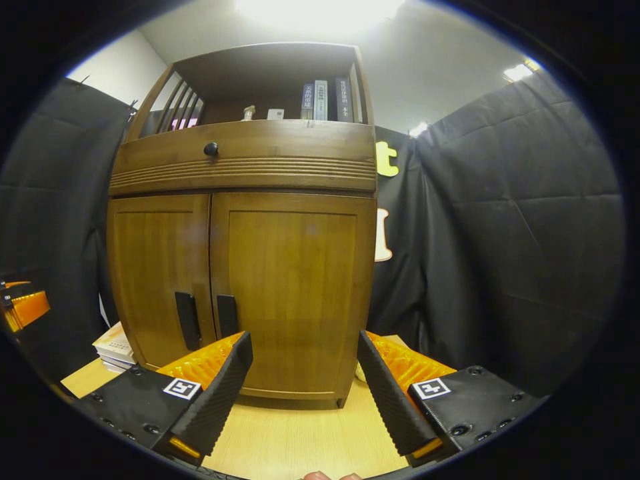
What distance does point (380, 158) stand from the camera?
1.14 m

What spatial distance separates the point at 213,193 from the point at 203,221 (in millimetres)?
56

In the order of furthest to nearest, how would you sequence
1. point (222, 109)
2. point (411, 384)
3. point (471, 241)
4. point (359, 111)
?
point (471, 241)
point (222, 109)
point (359, 111)
point (411, 384)

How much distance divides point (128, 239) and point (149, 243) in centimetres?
6.7

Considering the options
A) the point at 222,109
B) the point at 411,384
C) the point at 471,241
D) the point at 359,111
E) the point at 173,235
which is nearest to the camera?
the point at 411,384

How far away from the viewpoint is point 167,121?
1.467ft

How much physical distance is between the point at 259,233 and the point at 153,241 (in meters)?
0.21

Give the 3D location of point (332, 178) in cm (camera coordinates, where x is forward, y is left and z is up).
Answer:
(33.9, -2.1, 11.5)

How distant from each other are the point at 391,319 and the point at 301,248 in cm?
102.6

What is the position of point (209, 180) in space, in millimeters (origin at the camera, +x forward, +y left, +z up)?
(318, 188, 118)

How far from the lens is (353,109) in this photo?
44.8 centimetres

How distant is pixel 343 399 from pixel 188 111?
1176 millimetres

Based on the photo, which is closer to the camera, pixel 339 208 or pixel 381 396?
pixel 381 396

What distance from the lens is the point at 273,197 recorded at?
0.33 m

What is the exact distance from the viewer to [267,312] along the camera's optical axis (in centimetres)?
34.7

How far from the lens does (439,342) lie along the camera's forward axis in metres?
0.85

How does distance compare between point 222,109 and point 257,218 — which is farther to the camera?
point 222,109

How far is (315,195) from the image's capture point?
33.9 cm

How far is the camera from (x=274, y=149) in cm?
32.8

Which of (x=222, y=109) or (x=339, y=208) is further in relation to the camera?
(x=222, y=109)

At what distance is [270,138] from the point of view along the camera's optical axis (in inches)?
12.86

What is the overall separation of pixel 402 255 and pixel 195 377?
1.17 metres

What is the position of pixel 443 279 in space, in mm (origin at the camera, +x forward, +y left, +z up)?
(921, -618, -217)
